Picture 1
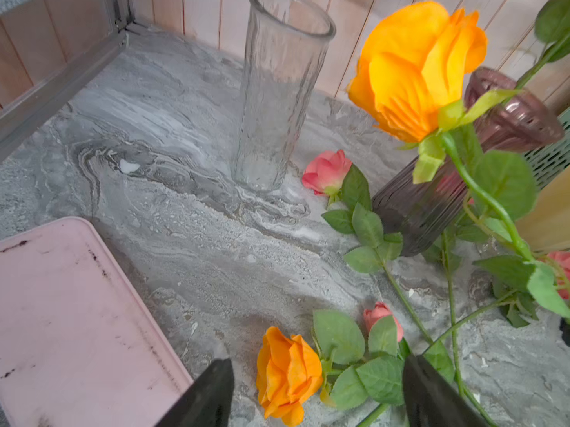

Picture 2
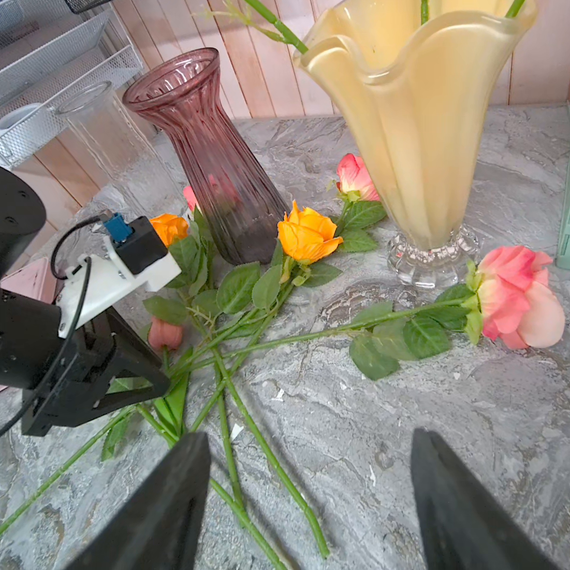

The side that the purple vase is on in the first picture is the right.
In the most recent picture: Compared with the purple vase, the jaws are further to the right in the image.
